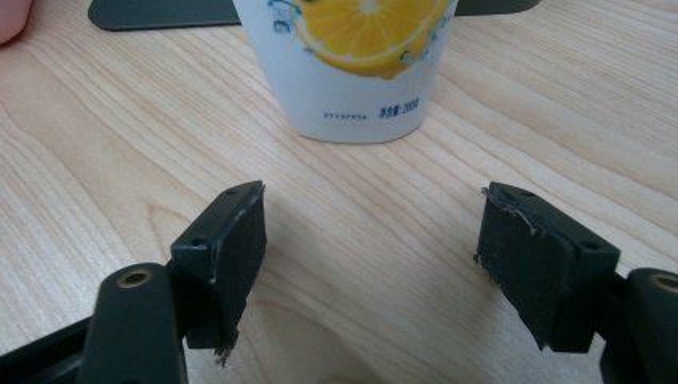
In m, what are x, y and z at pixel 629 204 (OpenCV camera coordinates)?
(0.095, 0.004, 0.112)

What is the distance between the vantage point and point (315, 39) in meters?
0.086

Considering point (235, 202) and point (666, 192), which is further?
point (666, 192)

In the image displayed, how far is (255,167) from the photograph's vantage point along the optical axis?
0.395ft

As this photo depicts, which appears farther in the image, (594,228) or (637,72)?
(637,72)

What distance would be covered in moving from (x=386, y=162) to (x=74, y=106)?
12.3 centimetres

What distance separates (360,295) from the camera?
9.9cm

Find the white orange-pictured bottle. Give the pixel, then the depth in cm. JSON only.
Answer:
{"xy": [363, 66], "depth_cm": 9.3}

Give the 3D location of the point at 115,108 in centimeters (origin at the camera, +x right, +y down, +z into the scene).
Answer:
(-8.7, -3.3, 13.5)

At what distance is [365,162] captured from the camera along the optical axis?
0.121 meters

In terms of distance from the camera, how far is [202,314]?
0.062 metres

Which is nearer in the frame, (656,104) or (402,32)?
(402,32)

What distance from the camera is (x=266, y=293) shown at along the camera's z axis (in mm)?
99

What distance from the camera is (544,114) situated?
131mm

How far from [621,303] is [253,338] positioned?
0.268ft

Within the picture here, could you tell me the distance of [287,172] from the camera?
0.393 feet

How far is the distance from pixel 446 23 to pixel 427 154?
0.045 metres

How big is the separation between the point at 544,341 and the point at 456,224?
0.047 metres
